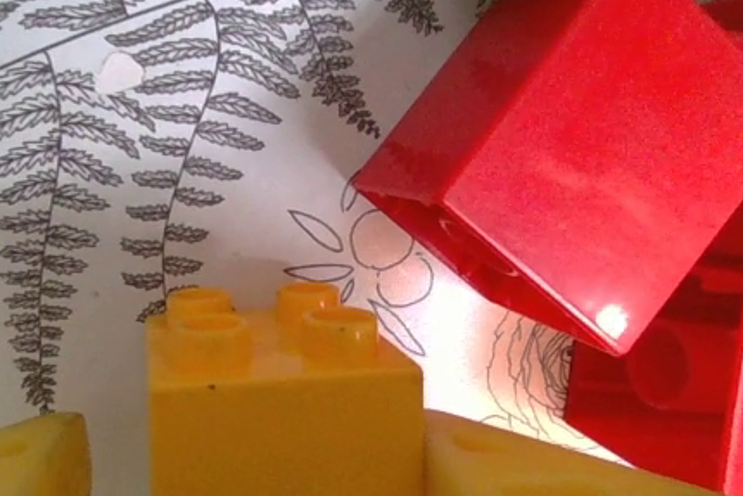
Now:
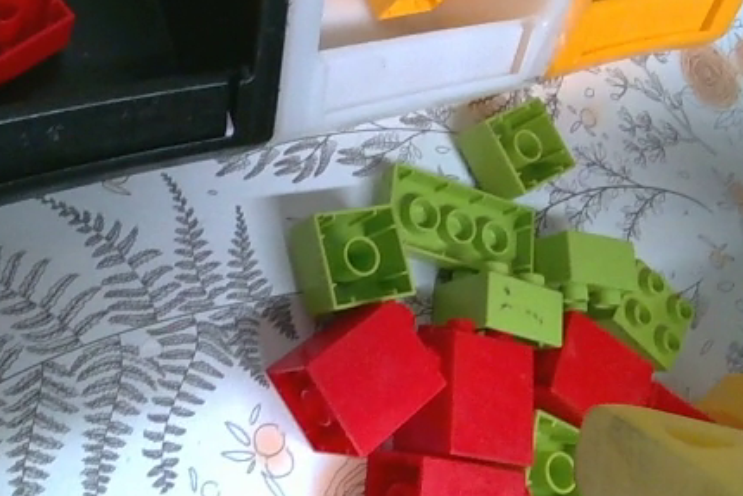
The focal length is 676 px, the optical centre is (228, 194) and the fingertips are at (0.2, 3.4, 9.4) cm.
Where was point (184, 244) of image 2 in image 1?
out of view
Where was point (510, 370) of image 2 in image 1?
out of view
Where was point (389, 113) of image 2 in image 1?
out of view
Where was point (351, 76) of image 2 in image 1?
out of view
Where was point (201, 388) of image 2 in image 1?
[235, 147]
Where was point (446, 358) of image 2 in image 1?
out of view
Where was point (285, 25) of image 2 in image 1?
out of view
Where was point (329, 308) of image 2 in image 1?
out of view
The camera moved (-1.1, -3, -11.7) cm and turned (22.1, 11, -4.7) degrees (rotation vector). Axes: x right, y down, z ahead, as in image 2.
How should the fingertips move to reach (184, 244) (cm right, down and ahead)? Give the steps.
Same point in image 1: out of view, so can't triangulate
Depth ~ 22.6 cm
Right of the camera = (x - centre x) * depth / focal length = (184 - 228) * 22.6 / 676 = -1.5 cm
Down from the camera = (y - centre y) * depth / focal length = (244 - 194) * 22.6 / 676 = 1.7 cm
Offset = (right, down, depth) - fingertips = (-1.5, 1.7, 22.6) - (0.2, 3.4, 9.4) = (-1.7, -1.7, 13.2) cm
Is that point where the fingertips would close? no
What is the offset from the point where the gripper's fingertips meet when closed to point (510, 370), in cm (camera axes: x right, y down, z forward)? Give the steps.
Same point in image 1: out of view, so can't triangulate
Depth ~ 21.7 cm
Right of the camera = (x - centre x) * depth / focal length = (510 - 228) * 21.7 / 676 = 9.1 cm
Down from the camera = (y - centre y) * depth / focal length = (370 - 194) * 21.7 / 676 = 5.6 cm
Offset = (right, down, depth) - fingertips = (9.1, 5.6, 21.7) - (0.2, 3.4, 9.4) = (8.9, 2.2, 12.3) cm
Is that point where the fingertips would close? no
